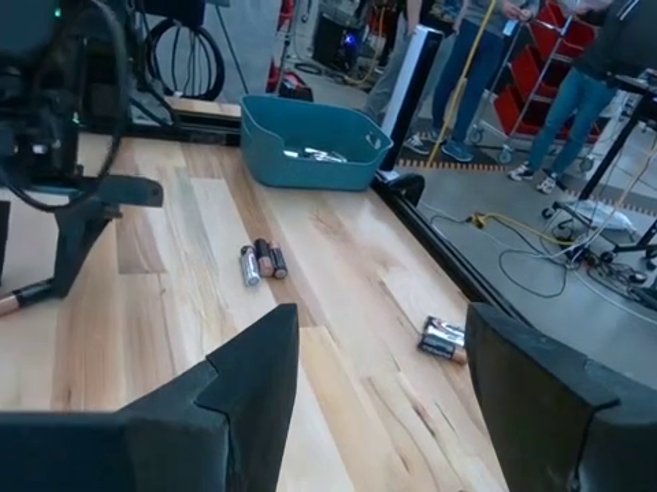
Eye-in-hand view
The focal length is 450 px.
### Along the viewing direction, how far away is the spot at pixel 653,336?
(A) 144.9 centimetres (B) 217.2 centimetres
(B) 217.2 centimetres

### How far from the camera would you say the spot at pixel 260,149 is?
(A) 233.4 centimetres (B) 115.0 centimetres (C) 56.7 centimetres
(C) 56.7 centimetres

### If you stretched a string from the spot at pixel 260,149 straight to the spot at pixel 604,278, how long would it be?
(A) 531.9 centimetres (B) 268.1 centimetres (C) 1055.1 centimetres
(B) 268.1 centimetres

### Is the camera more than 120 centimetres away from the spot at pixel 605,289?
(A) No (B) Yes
(B) Yes

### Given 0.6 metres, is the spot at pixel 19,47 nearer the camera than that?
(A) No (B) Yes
(B) Yes

